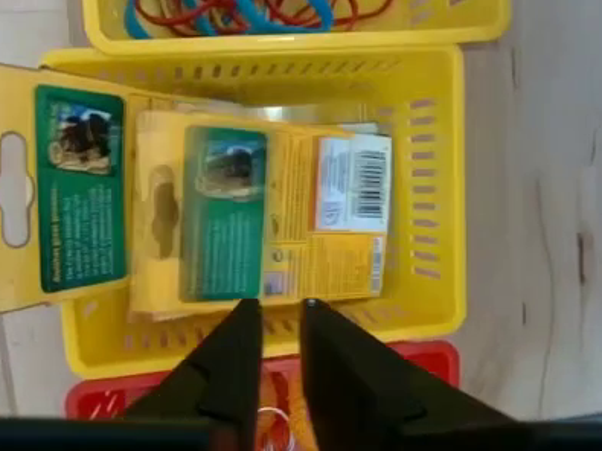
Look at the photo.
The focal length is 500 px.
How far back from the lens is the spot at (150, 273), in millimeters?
173 mm
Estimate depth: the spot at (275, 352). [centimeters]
18.5 cm
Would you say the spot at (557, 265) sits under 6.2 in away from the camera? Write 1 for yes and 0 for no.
0
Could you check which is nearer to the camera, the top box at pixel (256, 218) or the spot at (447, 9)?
The top box at pixel (256, 218)
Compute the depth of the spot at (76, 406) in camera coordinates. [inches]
6.5 in
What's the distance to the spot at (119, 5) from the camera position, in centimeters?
18.8 cm
